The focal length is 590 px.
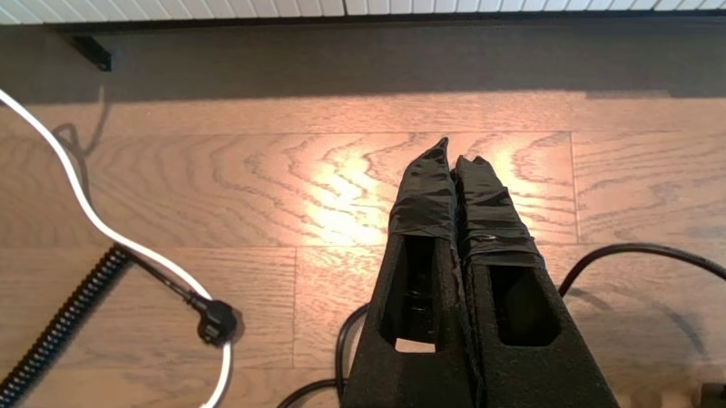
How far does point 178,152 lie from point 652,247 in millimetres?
493

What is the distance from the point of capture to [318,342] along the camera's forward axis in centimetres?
61.5

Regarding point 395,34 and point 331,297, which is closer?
point 331,297

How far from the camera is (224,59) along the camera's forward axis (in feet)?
2.265

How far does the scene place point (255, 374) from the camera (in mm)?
609

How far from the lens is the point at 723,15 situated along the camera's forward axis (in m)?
0.648

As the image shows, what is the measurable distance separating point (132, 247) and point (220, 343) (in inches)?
5.72

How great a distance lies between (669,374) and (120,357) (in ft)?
1.859

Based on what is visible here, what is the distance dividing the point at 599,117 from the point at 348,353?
0.383m

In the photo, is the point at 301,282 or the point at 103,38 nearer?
the point at 301,282

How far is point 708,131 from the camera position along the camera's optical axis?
64.6 cm

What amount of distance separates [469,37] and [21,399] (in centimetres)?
62.0

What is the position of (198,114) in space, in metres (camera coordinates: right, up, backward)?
(-0.184, 0.101, -0.677)

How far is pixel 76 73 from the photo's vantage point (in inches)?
27.25

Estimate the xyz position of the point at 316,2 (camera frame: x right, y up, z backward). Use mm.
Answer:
(-42, 186, -545)

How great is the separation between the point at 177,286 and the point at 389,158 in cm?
26.4

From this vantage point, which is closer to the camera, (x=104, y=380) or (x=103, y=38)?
(x=104, y=380)

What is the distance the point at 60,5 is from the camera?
1.820ft

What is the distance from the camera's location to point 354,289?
0.627 meters

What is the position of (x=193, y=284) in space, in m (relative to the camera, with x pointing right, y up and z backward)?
(-0.175, -0.084, -0.626)

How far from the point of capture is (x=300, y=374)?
608mm
